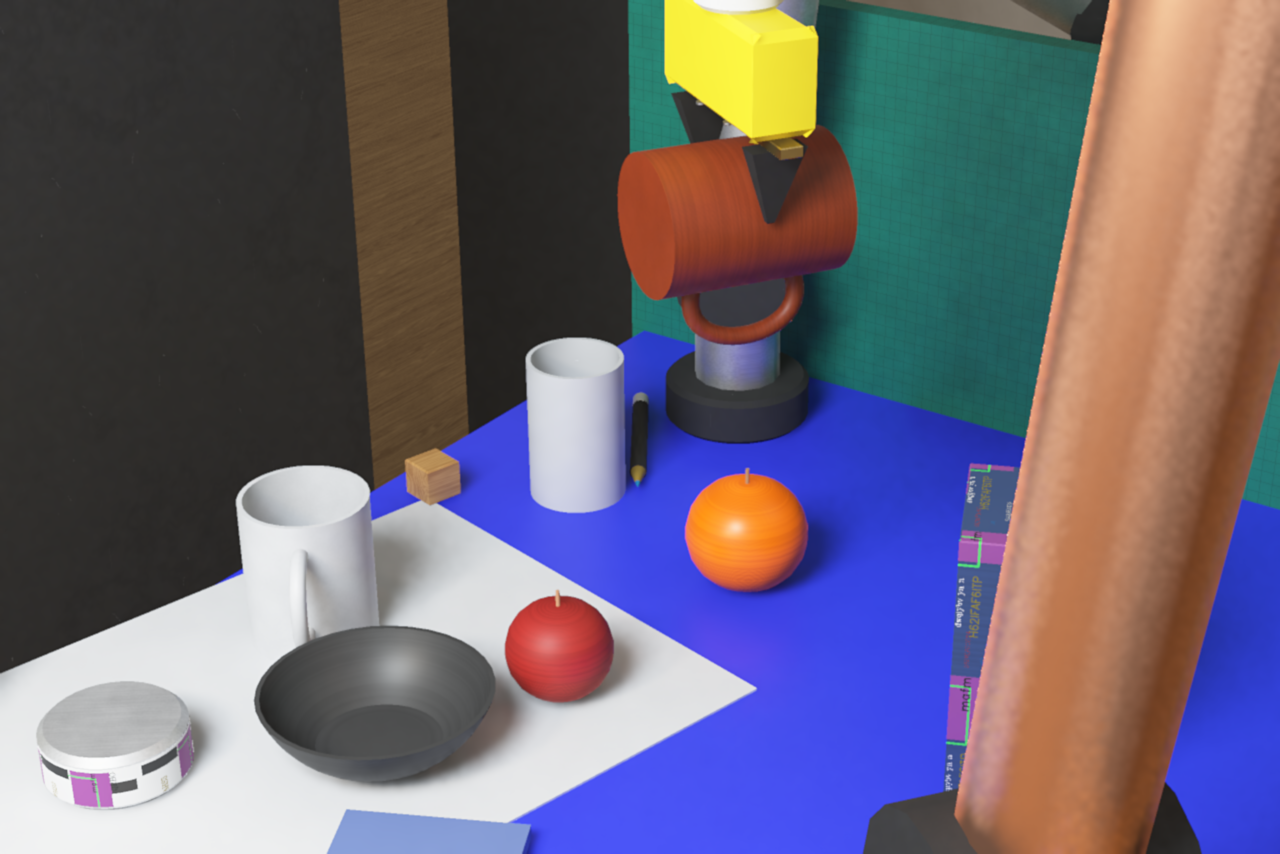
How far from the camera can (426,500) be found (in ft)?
5.010

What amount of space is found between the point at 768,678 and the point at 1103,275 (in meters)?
0.655

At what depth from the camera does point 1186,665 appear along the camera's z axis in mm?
812

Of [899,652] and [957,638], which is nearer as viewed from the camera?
[957,638]

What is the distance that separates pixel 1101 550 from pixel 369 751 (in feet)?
1.977

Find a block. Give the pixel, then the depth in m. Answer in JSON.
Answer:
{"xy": [432, 476], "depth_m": 1.519}

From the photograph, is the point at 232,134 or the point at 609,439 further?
the point at 232,134

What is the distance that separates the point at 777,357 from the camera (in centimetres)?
162.3

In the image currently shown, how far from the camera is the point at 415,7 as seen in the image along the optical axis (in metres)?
5.709

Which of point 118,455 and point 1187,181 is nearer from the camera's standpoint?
point 1187,181

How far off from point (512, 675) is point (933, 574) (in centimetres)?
30.9

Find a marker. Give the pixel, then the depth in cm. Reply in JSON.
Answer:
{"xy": [639, 437], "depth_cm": 159.5}

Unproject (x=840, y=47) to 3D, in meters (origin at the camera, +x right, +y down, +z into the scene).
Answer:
(0.145, -0.275, 1.581)

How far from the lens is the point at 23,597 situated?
1.756 metres

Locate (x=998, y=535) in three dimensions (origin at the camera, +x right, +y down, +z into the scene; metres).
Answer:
(0.190, 0.057, 1.155)

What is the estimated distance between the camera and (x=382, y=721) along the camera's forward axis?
1.286 m

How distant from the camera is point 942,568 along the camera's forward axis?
1448 millimetres

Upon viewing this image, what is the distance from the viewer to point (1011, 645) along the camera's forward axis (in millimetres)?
818

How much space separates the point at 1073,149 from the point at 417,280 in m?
2.675
